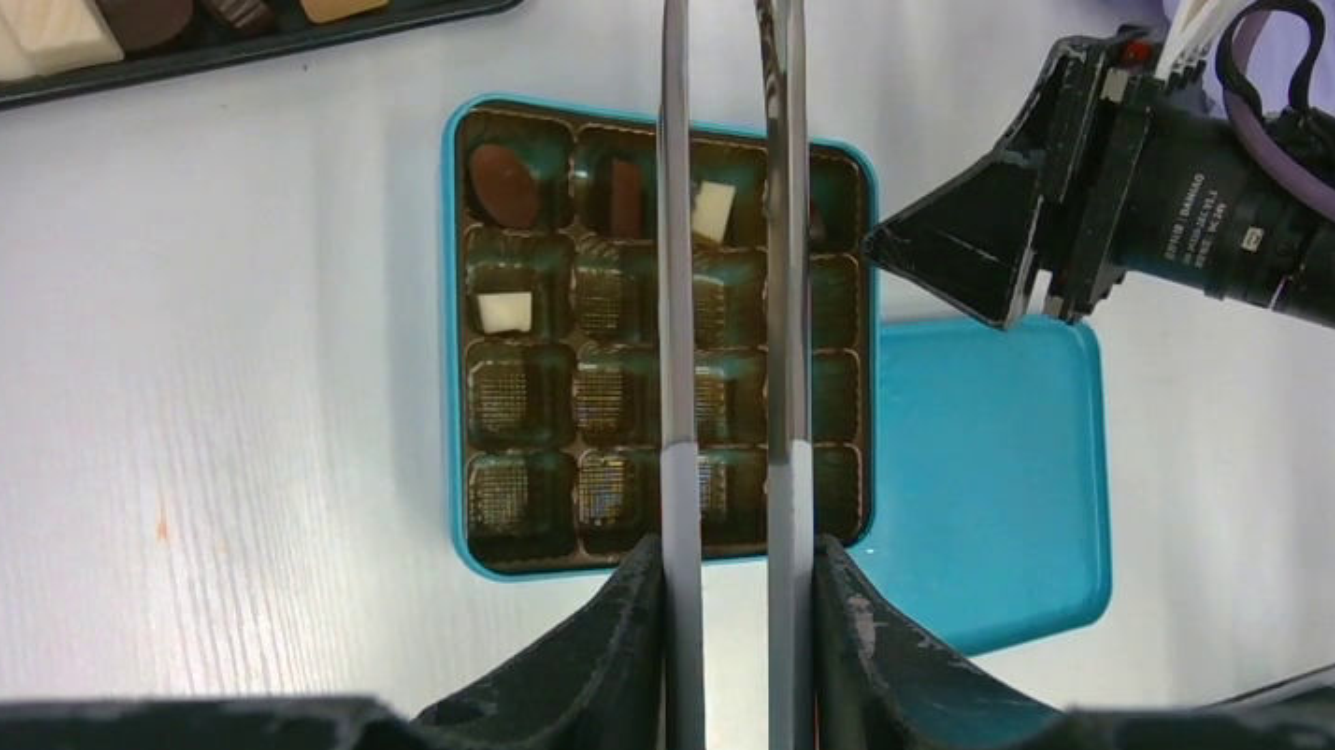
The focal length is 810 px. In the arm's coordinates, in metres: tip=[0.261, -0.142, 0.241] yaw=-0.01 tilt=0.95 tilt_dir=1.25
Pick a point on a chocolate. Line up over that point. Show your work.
Chocolate: pixel (498, 176)
Going straight down, the gripper lands at: (560, 503)
Error right in the image ≈ -0.023 m
Error up in the image ≈ 0.126 m
Image right, in the arm's axes = (cos(yaw), sin(yaw)) = (cos(-0.01), sin(-0.01)) = (1.000, -0.010)
Image up, in the arm's axes = (-sin(yaw), cos(yaw)) = (0.010, 1.000)
Move = error right · image right + error up · image up = -0.023 · (1.000, -0.010) + 0.126 · (0.010, 1.000) = (-0.022, 0.126) m
New position = tip + move = (0.261, -0.142) + (-0.022, 0.126) = (0.239, -0.016) m
Length of the move = √((-0.022)² + 0.126²) = 0.128 m
Lined up before the move (within 0.02 m)? 0.128 ≥ 0.02, so no
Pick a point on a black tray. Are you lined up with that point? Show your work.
Black tray: pixel (217, 47)
Going straight down, the gripper lands at: (560, 503)
Error right in the image ≈ -0.119 m
Error up in the image ≈ 0.168 m
Image right, in the arm's axes = (cos(yaw), sin(yaw)) = (cos(-0.01), sin(-0.01)) = (1.000, -0.010)
Image up, in the arm's axes = (-sin(yaw), cos(yaw)) = (0.010, 1.000)
Move = error right · image right + error up · image up = -0.119 · (1.000, -0.010) + 0.168 · (0.010, 1.000) = (-0.117, 0.169) m
New position = tip + move = (0.261, -0.142) + (-0.117, 0.169) = (0.144, 0.027) m
Length of the move = √((-0.117)² + 0.169²) = 0.206 m
Lined up (within 0.02 m)? 0.206 ≥ 0.02, so no
